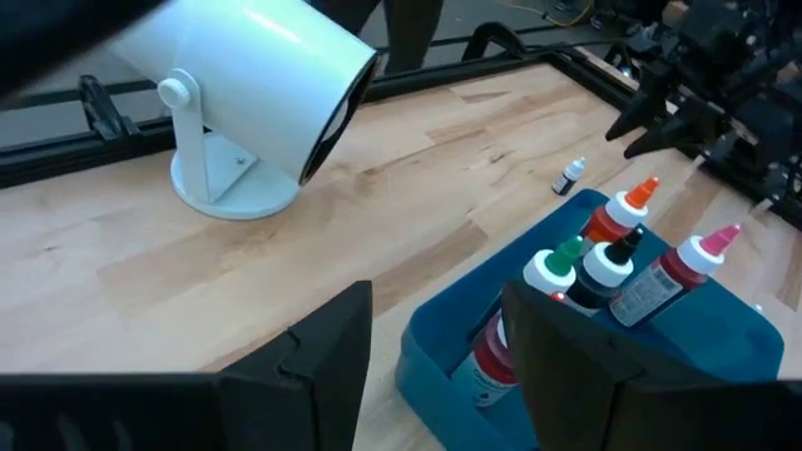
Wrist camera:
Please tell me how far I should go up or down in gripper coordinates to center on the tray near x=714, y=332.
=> You'd move 14.2 cm down.
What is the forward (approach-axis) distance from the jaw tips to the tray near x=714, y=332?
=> Close to 19.3 cm.
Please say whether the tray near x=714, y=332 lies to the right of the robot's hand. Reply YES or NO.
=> YES
